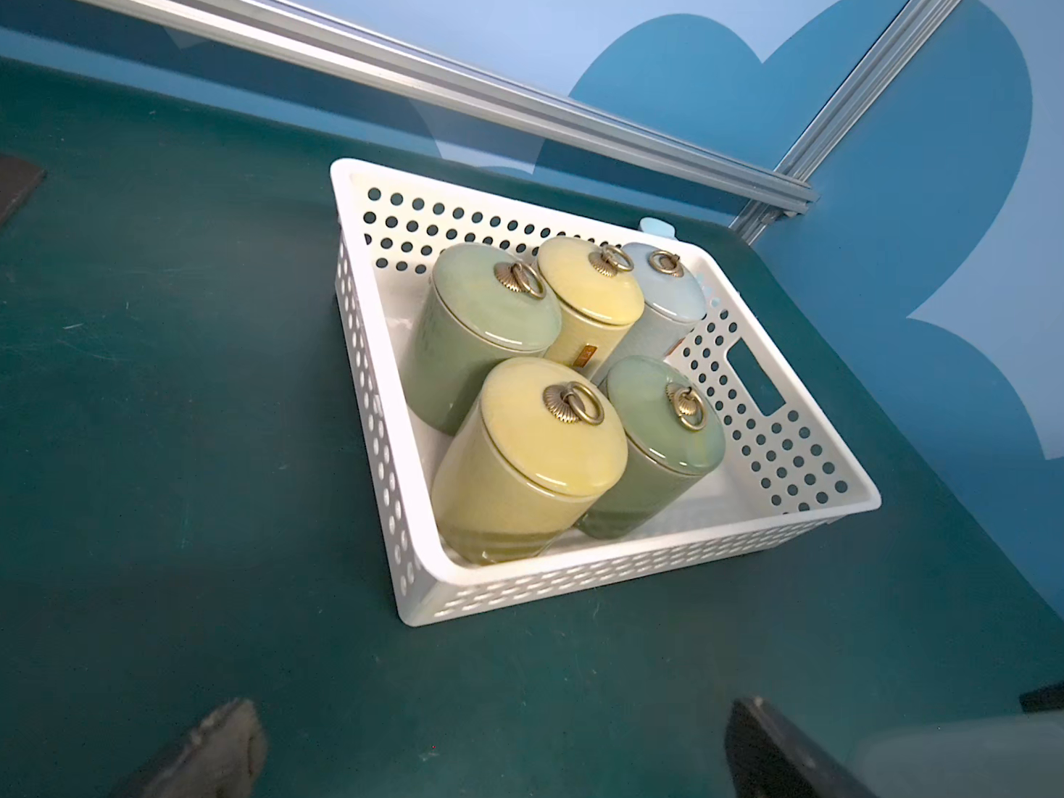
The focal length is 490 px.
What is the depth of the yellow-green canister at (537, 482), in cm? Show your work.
Actual size: about 6.8 cm
Edges: (469, 413), (575, 520)
Size in pixels = sqrt((575 - 469)^2 + (520 - 413)^2) = 151 px
Depth = focal length * actual size / size in pixels = 490 * 6.8 / 151 = 22.1 cm
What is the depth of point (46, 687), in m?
0.17
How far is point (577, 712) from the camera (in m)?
0.25
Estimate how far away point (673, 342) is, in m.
0.36
